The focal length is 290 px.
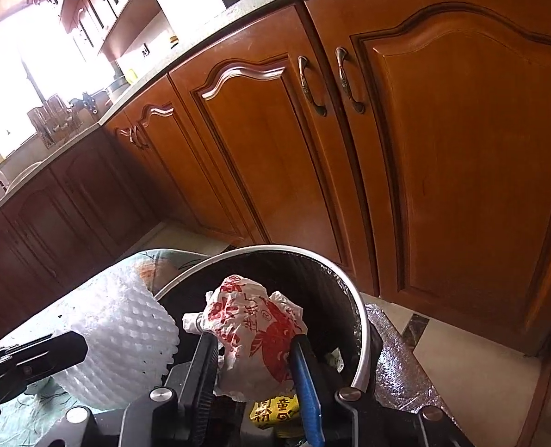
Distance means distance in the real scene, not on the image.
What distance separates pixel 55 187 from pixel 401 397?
1565 mm

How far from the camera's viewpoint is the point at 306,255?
23.0cm

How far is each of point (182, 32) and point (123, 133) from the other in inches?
20.05

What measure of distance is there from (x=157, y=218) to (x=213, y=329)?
61.07 inches

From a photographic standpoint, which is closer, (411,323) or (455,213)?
(455,213)

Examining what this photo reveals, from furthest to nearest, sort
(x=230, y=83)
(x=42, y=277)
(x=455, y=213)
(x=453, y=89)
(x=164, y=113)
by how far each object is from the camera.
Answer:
(x=42, y=277) → (x=164, y=113) → (x=230, y=83) → (x=455, y=213) → (x=453, y=89)

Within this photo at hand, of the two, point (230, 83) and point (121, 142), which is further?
point (121, 142)

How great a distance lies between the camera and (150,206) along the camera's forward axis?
1.50 metres

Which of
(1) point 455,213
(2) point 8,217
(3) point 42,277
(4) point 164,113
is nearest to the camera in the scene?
(1) point 455,213

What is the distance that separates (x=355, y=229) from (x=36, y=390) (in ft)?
2.08

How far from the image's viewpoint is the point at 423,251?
50.4cm

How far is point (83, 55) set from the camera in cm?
144.2

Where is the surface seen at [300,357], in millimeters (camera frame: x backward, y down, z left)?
(-97, 49, -10)

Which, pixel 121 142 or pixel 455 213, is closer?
pixel 455 213

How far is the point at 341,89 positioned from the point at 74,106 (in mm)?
1714

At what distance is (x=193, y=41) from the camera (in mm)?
497

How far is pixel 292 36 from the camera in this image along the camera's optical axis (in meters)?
0.39

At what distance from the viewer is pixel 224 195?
887 mm

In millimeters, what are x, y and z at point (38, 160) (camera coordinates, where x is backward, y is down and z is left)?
(-1291, -468, 1433)

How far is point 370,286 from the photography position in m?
0.67

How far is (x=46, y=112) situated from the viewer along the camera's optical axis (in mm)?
1235

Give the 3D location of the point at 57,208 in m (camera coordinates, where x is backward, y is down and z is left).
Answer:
(-1.132, -0.122, 1.081)

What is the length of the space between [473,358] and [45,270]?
1.77 metres
